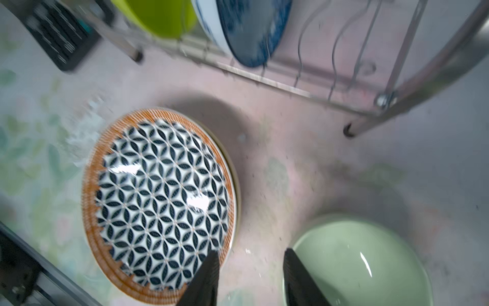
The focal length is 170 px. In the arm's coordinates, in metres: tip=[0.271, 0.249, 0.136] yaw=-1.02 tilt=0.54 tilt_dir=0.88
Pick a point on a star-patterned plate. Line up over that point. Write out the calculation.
Star-patterned plate: at (158, 196)
Going straight down, the gripper lands at: (265, 207)
Offset right in the image ~ -0.137 m
Offset up in the image ~ 0.012 m
Image right, in the arm's axes = (cos(yaw), sin(yaw)) = (cos(-1.02), sin(-1.02)) = (0.523, -0.852)
Image up, in the arm's axes = (-sin(yaw), cos(yaw)) = (0.852, 0.523)
Move = offset right * image right + offset up * image up = -0.137 * (0.523, -0.852) + 0.012 * (0.852, 0.523) = (-0.061, 0.123) m
Goal = tip + move = (0.271, 0.249) + (-0.061, 0.123) = (0.210, 0.372) m
Distance to move = sqrt((-0.061)**2 + 0.123**2) = 0.137 m
Lined up to begin with (within 0.02 m)? 0.137 >= 0.02, so no
